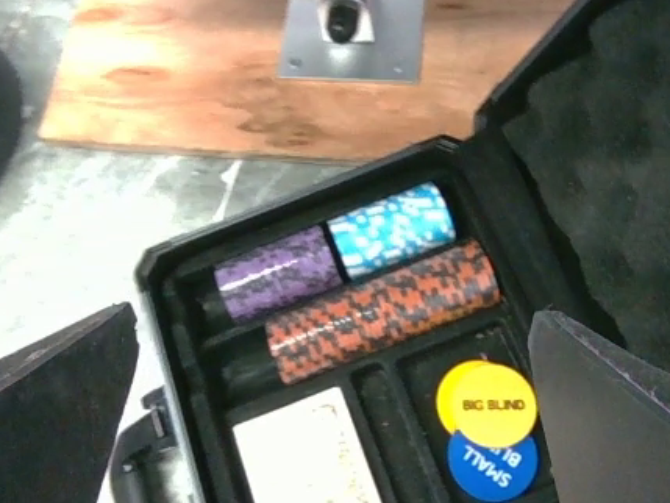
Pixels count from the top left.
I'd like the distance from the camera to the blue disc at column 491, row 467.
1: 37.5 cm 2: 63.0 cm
1
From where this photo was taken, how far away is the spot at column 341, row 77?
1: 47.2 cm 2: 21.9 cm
1
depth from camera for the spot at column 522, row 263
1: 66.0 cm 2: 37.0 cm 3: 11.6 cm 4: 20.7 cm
2
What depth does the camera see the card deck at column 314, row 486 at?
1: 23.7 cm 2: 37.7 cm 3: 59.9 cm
2
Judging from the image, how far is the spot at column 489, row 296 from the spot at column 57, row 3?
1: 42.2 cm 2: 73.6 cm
1
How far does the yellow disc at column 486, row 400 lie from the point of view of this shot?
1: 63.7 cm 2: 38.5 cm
2
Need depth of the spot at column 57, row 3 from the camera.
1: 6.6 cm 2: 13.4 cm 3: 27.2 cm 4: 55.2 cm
4
